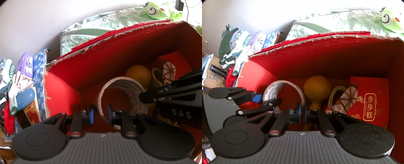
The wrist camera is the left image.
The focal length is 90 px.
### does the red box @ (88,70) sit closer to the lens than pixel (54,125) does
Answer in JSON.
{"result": false}

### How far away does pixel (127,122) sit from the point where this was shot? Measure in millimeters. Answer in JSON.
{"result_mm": 77}

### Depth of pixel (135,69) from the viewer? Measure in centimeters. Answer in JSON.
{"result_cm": 17.1}

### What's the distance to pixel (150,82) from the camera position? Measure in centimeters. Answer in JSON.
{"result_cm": 17.8}

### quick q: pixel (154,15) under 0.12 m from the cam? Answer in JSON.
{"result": false}

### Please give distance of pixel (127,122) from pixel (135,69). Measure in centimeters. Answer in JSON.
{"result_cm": 11.9}

